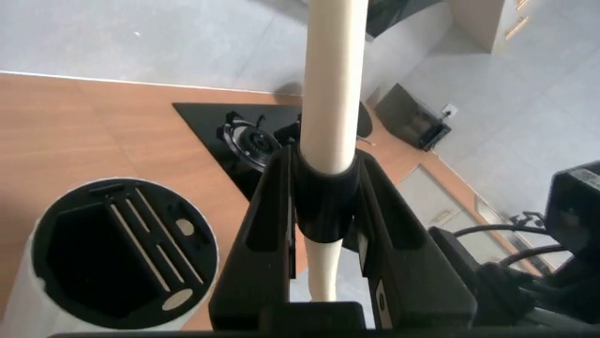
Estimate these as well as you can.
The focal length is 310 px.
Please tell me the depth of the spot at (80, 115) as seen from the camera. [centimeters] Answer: 49.7 cm.
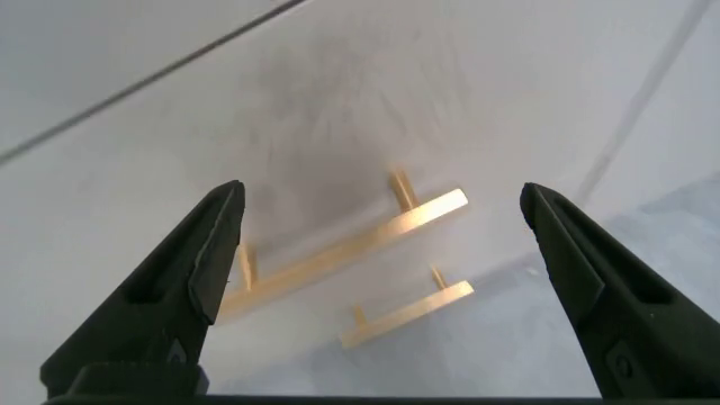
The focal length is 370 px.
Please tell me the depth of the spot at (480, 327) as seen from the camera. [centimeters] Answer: 54.5 cm.
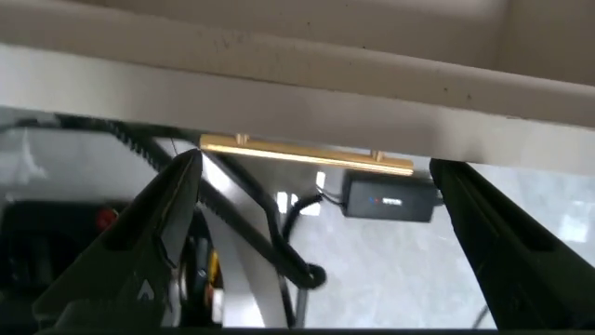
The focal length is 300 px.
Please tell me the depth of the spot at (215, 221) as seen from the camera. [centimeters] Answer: 41.6 cm.
